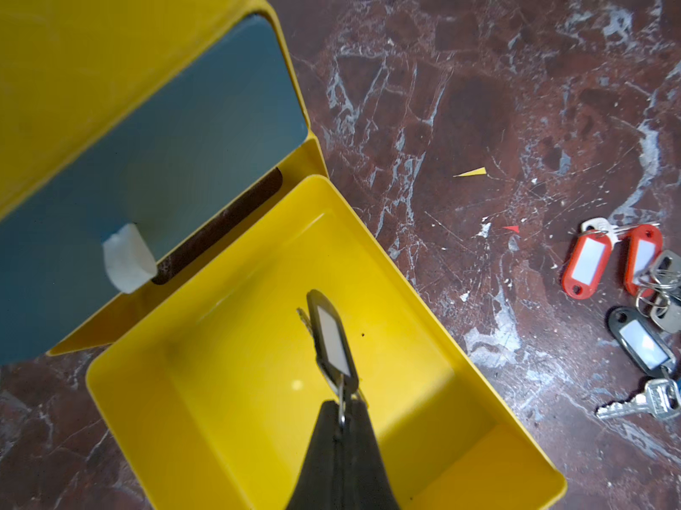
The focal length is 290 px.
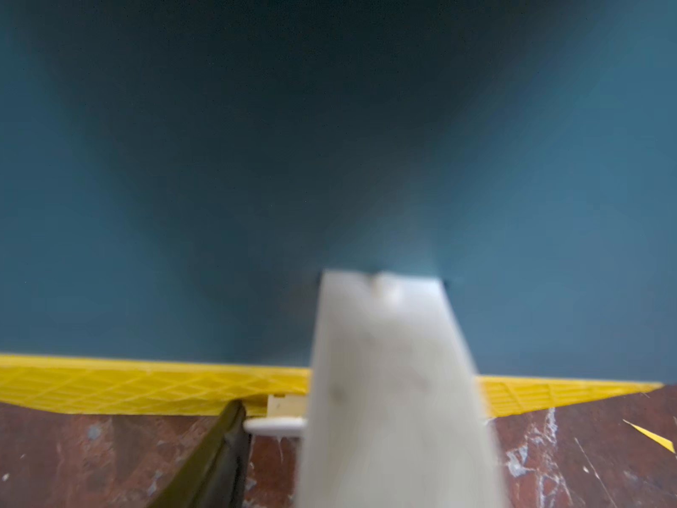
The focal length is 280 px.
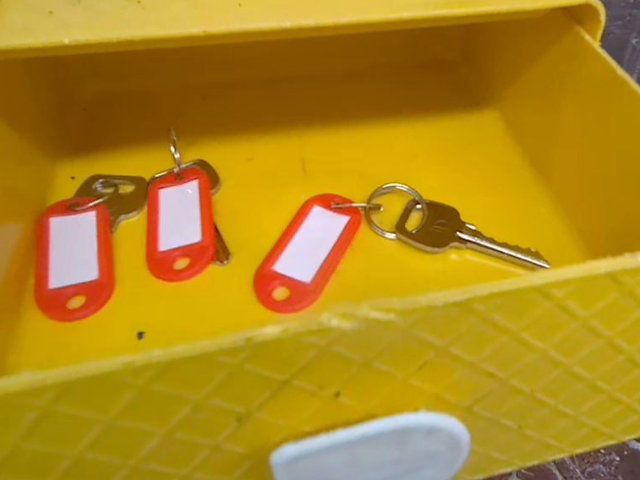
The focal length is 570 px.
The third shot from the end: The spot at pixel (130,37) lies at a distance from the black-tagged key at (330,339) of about eleven centimetres.
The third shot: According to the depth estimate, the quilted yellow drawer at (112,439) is ten centimetres from the camera.
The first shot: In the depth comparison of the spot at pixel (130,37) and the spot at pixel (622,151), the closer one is the spot at pixel (130,37).
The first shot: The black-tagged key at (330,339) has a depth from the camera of eleven centimetres.
